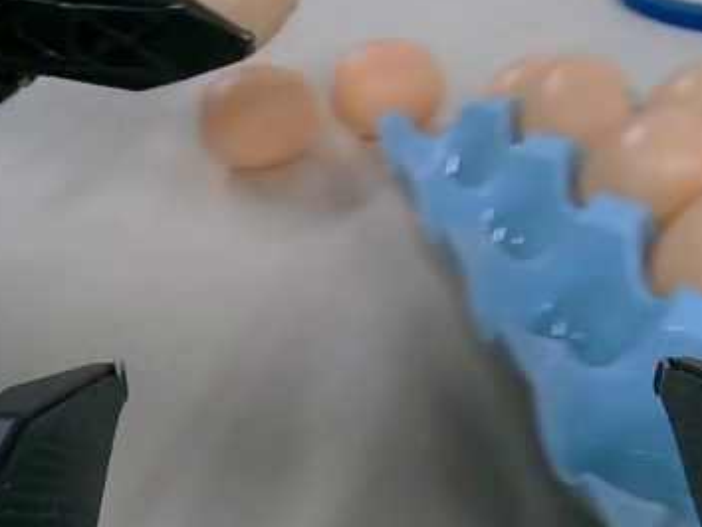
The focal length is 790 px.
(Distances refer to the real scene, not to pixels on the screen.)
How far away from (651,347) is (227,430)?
0.112 metres

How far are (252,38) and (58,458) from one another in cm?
14.3

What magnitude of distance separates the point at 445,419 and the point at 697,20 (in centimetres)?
36.4

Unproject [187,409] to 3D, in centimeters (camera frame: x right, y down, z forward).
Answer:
(-4.5, 4.1, 21.7)

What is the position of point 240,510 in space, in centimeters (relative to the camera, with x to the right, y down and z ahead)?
(-2.7, 6.1, 18.9)

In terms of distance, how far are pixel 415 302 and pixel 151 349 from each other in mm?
86

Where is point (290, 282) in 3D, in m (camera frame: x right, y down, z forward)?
(-0.020, 0.006, 0.267)

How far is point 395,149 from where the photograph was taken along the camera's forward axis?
0.291 metres

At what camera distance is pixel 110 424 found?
0.096 metres

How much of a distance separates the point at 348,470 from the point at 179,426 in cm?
4.8

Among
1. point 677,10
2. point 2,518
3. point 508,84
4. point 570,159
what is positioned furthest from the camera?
point 677,10

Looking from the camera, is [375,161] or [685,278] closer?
[685,278]

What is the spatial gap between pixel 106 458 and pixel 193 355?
0.142 m

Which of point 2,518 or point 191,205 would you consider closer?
point 2,518

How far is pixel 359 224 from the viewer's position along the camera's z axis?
0.982 ft

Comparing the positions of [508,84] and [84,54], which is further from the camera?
[508,84]

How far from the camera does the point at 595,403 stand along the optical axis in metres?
0.189

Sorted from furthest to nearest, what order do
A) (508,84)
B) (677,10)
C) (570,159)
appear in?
(677,10), (508,84), (570,159)

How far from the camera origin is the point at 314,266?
0.276 meters

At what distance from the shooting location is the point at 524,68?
330 millimetres

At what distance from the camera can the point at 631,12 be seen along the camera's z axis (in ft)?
1.646

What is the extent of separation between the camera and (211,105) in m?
0.313

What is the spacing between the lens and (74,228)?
294 millimetres
